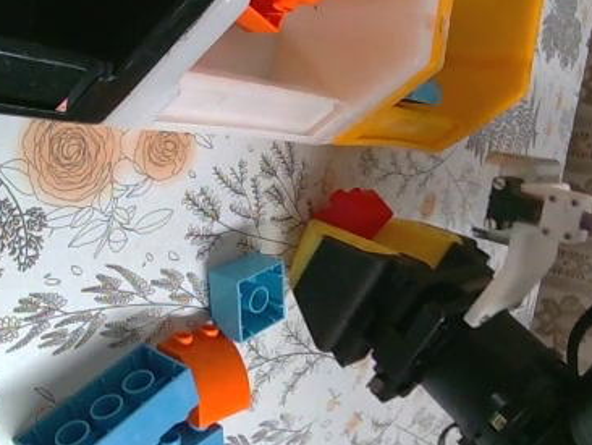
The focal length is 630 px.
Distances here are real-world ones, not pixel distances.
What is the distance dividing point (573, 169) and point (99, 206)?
64.6 centimetres

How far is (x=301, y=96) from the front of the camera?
0.255m

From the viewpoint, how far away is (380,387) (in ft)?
0.979

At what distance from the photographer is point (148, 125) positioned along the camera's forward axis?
0.212 meters

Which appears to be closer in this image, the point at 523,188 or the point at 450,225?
the point at 523,188

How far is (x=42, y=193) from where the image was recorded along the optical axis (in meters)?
0.224

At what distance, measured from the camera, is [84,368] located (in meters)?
0.254

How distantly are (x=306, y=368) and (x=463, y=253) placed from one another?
0.116 metres

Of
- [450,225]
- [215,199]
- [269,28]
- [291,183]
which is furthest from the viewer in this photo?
[450,225]

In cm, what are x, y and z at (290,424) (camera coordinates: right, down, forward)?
(-0.3, 12.1, 37.8)

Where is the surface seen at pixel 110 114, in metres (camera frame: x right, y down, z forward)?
(-0.058, -0.034, 0.198)

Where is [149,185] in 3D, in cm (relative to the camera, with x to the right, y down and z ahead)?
(-6.0, -1.5, 26.0)

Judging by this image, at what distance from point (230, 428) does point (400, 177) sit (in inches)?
7.62

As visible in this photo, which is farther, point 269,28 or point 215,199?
point 215,199

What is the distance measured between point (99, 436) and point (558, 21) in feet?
1.814

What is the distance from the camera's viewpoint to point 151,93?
7.69 inches

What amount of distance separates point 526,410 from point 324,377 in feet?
0.498

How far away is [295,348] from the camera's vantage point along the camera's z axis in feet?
1.196

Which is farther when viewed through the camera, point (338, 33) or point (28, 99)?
point (338, 33)

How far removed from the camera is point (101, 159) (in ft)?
0.786

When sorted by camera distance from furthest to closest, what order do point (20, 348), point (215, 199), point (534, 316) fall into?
1. point (534, 316)
2. point (215, 199)
3. point (20, 348)

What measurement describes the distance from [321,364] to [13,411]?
7.83 inches

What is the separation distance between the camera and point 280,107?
0.253 metres
